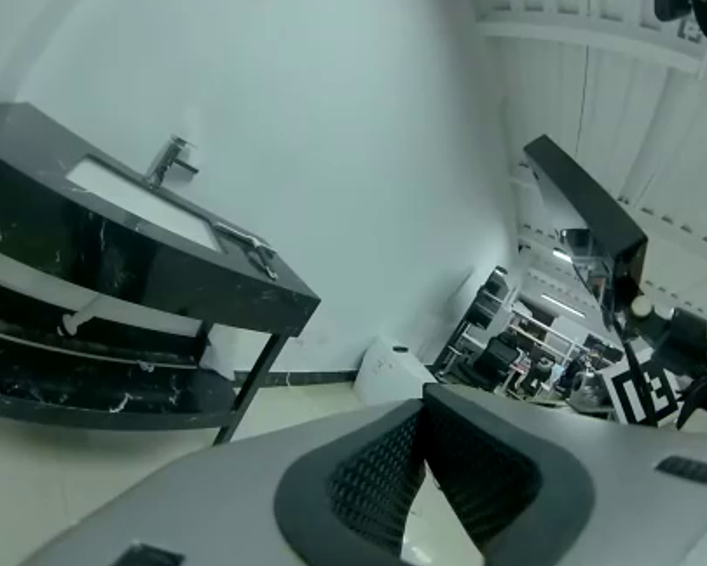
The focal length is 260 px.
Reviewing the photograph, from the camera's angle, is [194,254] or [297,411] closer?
[194,254]

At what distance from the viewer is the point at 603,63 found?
0.84 m

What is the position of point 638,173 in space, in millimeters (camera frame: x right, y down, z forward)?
(2338, -910, 1274)

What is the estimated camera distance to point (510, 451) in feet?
0.19

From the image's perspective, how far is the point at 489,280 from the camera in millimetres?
2587

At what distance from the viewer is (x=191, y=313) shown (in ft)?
1.91

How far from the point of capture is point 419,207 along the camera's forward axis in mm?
1702

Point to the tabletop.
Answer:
[103, 227]

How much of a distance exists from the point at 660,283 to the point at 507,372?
99.63 inches

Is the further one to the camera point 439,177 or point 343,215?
point 439,177

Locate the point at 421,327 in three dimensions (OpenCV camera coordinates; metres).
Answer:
(0.676, 0.462, 2.602)

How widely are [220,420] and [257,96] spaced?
1097mm

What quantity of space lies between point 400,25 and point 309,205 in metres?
0.99

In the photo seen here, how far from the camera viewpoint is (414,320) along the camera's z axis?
7.910 feet

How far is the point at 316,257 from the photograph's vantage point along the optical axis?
138.0cm

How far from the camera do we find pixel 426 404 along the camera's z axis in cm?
10.0

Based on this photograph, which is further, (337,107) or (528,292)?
(528,292)

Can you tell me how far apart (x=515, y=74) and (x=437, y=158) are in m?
1.03
